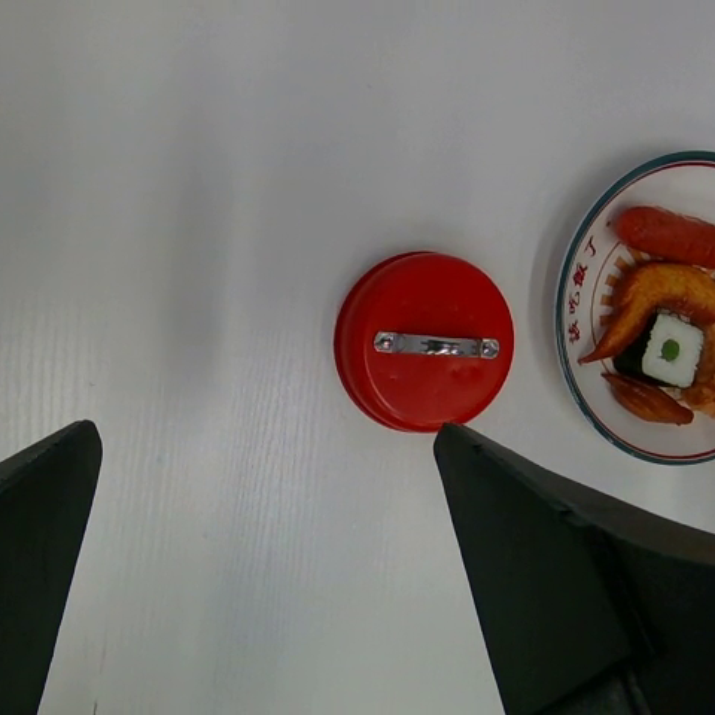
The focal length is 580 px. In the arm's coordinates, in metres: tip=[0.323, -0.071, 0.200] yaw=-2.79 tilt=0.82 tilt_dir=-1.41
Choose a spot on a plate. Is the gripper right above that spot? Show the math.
Plate: at (705, 185)
Going straight down, the gripper lands at: (209, 375)
Error right in the picture ≈ 0.314 m
Error up in the picture ≈ 0.124 m
Picture right, in the arm's axes = (cos(yaw), sin(yaw)) = (cos(-2.79), sin(-2.79)) = (-0.939, -0.344)
Picture up, in the arm's axes = (-sin(yaw), cos(yaw)) = (0.344, -0.939)
Move = error right × picture right + error up × picture up = 0.314 × (-0.939, -0.344) + 0.124 × (0.344, -0.939) = (-0.252, -0.224) m
Goal = tip + move = (0.323, -0.071) + (-0.252, -0.224) = (0.071, -0.295) m
Distance to move = √((-0.252)² + (-0.224)²) = 0.337 m
Lined up (within 0.02 m)? 0.337 ≥ 0.02, so no
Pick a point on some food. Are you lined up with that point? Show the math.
Food: at (666, 234)
Going straight down, the gripper lands at: (209, 375)
Error right in the picture ≈ 0.271 m
Error up in the picture ≈ 0.088 m
Picture right, in the arm's axes = (cos(yaw), sin(yaw)) = (cos(-2.79), sin(-2.79)) = (-0.939, -0.344)
Picture up, in the arm's axes = (-sin(yaw), cos(yaw)) = (0.344, -0.939)
Move = error right × picture right + error up × picture up = 0.271 × (-0.939, -0.344) + 0.088 × (0.344, -0.939) = (-0.224, -0.176) m
Goal = tip + move = (0.323, -0.071) + (-0.224, -0.176) = (0.099, -0.247) m
Distance to move = √((-0.224)² + (-0.176)²) = 0.285 m
Lined up (within 0.02 m)? 0.285 ≥ 0.02, so no
